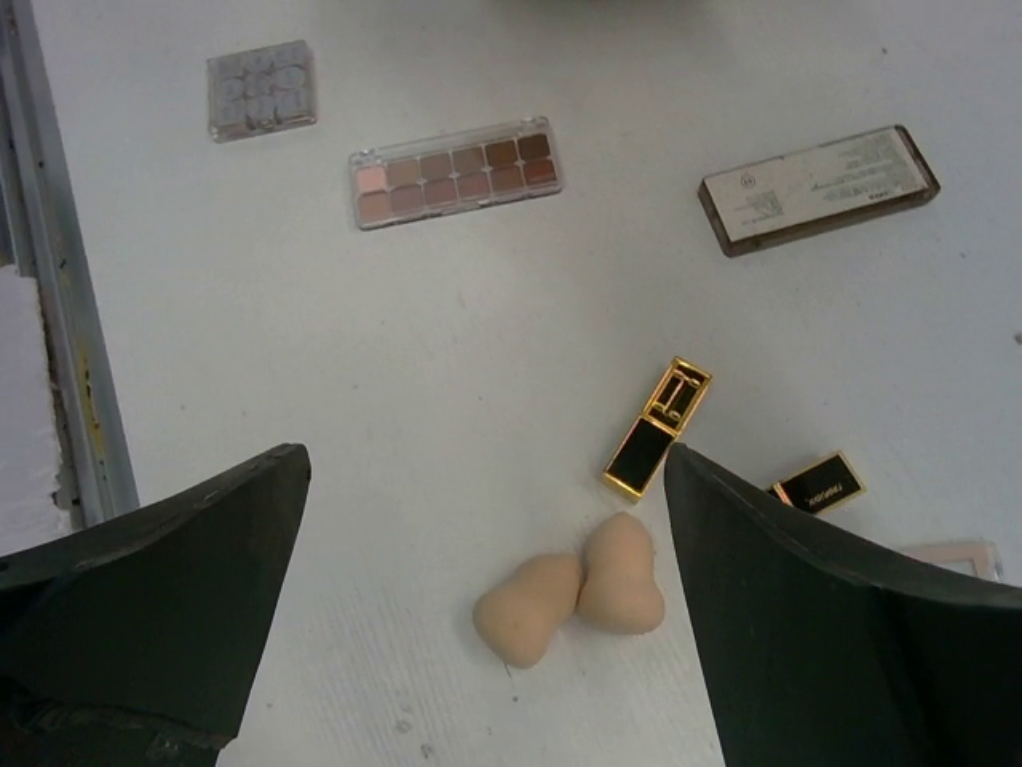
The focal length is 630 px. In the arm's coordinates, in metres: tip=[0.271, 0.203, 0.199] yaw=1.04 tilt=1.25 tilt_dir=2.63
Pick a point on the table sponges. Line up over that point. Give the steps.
Table sponges: pixel (623, 577)
Where the gripper would land: (518, 552)
Offset right in the picture ≈ 0.049 m
Offset up in the picture ≈ -0.016 m
Picture right, in the arm's axes = (cos(yaw), sin(yaw)) = (cos(1.04), sin(1.04)) = (0.506, 0.862)
Picture up, in the arm's axes = (-sin(yaw), cos(yaw)) = (-0.862, 0.506)
Move = offset right * picture right + offset up * picture up = 0.049 * (0.506, 0.862) + (-0.016) * (-0.862, 0.506) = (0.039, 0.034) m
New position = tip + move = (0.271, 0.203) + (0.039, 0.034) = (0.310, 0.237) m
Distance to move = sqrt(0.039^2 + 0.034^2) = 0.052 m
Lined up before the move (within 0.02 m)? 0.052 >= 0.02, so no
